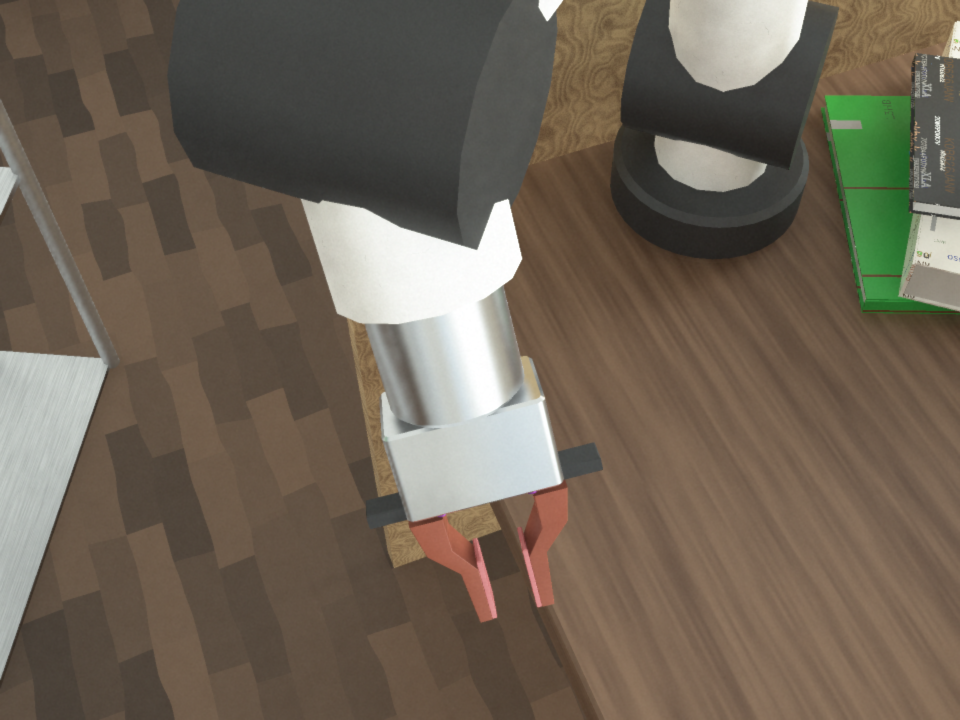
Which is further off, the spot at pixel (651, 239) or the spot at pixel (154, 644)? the spot at pixel (154, 644)
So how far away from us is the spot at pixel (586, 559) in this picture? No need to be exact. about 573 millimetres
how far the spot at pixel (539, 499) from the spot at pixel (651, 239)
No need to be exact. about 286 millimetres
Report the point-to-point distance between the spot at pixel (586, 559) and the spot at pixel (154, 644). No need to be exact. about 743 millimetres
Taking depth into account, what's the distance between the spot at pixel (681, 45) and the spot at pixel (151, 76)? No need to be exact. about 1251 millimetres
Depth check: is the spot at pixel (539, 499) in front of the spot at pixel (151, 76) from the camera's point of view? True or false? true
